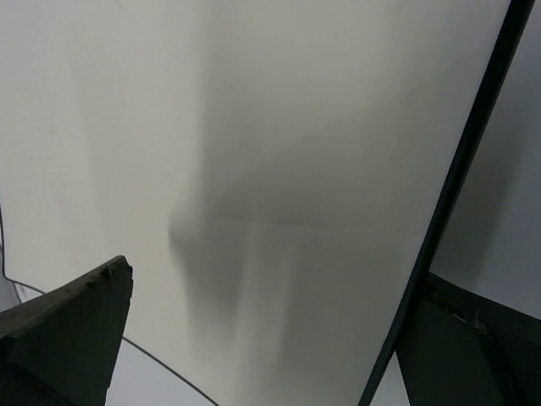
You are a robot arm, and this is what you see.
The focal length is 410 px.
Guess how far point (110, 353) is from the lens. Tell me briefly.
Depth: 12.5 centimeters.
Is point (391, 394) more remote from the camera than point (480, 185)? (yes/no)
Yes.
Which has the lower depth value, point (416, 94) or point (390, 312)? Tell me briefly.
I'd say point (416, 94).
Compute the depth of point (289, 58) in camera coordinates. Tell me briefly.
Roughly 12.7 centimeters from the viewpoint.
Say the depth of point (517, 217). Tell me briefly.
Roughly 11.9 centimeters.
